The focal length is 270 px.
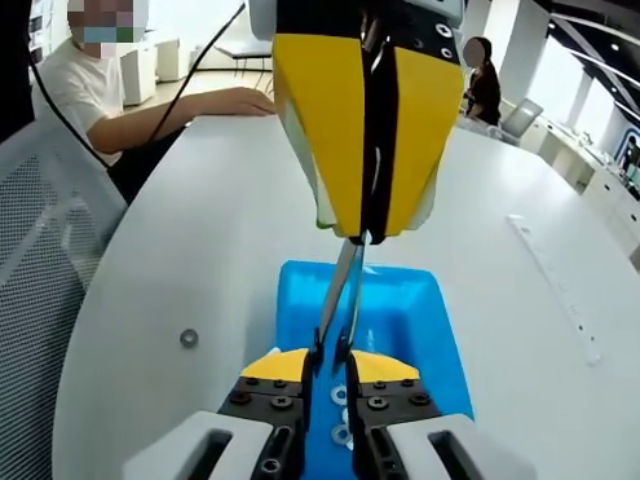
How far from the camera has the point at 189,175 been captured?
34.0cm

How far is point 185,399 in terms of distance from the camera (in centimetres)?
15.5

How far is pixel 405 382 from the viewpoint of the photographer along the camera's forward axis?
3.12 inches

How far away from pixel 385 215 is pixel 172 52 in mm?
4237

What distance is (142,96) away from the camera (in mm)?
2402

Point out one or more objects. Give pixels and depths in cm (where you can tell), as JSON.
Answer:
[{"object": "slim silver metal tweezers", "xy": [339, 287]}, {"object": "blue rectangular plastic container", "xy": [420, 302], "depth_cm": 21.2}]

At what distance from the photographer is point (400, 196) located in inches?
2.30

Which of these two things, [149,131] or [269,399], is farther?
[149,131]

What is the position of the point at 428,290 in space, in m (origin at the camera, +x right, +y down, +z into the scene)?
(0.086, 0.041, 0.205)

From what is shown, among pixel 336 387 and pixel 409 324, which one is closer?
pixel 336 387

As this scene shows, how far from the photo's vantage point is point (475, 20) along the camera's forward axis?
2.50 meters

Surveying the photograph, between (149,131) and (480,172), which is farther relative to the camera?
(480,172)

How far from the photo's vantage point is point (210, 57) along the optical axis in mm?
3288

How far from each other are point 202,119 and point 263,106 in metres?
0.13

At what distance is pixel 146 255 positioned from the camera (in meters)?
0.24

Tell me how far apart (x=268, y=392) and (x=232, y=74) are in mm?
4409

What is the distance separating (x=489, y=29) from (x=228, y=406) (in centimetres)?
460.9

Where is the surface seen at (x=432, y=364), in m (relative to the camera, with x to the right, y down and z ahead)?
(0.082, 0.093, 0.177)
